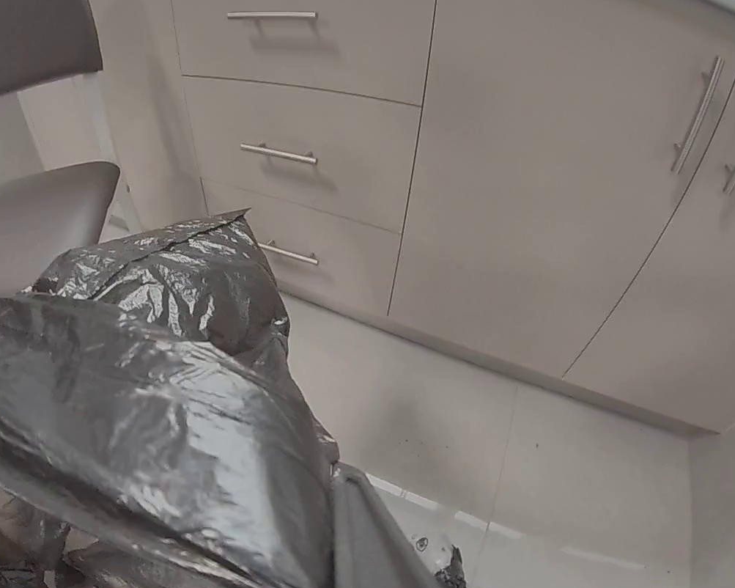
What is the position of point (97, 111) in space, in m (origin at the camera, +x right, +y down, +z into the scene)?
(-0.478, -0.325, 0.529)

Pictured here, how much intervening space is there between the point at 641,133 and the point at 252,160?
0.62 m

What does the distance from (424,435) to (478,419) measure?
0.12 meters

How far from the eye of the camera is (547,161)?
46.5 centimetres

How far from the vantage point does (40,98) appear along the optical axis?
0.77 m

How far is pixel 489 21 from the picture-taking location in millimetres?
377

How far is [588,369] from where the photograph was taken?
676 mm

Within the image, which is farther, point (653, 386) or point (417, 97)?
point (653, 386)

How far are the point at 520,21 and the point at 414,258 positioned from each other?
405mm

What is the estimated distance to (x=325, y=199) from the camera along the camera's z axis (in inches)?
25.98

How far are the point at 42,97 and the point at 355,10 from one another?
3.251 ft

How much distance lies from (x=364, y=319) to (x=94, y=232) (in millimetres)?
637

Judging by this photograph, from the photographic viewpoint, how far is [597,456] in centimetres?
73.3

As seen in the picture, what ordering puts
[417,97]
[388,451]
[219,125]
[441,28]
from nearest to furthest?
[441,28] → [417,97] → [219,125] → [388,451]

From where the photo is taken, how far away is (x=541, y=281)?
59.4cm

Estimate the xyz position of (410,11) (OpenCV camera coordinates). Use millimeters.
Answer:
(61, -347, 400)

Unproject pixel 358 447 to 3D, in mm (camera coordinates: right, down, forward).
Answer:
(-13, 300, 720)

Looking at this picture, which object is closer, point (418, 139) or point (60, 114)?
point (418, 139)

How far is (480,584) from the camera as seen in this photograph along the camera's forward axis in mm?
556

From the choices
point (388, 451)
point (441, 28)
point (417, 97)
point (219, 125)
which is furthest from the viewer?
point (388, 451)

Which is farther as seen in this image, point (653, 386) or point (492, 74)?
point (653, 386)

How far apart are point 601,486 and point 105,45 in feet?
4.53

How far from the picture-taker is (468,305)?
0.69 metres
